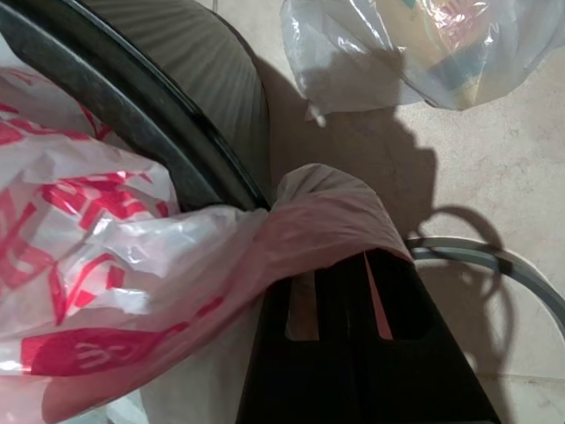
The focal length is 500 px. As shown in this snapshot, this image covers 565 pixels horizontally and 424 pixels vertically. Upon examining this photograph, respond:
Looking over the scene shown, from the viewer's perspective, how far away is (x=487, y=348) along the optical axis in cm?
40.3

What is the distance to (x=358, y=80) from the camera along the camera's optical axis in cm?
35.2

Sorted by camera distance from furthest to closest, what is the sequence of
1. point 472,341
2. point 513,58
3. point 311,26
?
point 472,341, point 311,26, point 513,58

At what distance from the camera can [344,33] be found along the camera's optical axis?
333 mm

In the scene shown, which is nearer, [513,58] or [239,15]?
[513,58]

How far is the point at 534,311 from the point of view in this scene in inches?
15.47

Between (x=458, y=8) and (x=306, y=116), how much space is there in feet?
0.439

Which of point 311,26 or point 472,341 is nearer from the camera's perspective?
point 311,26

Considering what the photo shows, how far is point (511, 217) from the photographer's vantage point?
382 millimetres

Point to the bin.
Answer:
[159, 97]

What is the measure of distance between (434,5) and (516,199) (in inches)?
6.48

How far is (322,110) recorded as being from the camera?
0.375 metres

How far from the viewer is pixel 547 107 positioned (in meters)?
0.364

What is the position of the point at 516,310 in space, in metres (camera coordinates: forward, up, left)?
(0.395, -0.078, -0.186)

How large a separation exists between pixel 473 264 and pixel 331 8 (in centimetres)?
22.2

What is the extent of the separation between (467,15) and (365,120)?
0.109 metres

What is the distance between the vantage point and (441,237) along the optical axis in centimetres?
39.2

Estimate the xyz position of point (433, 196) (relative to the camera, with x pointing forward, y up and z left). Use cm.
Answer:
(38.7, 1.2, -11.7)
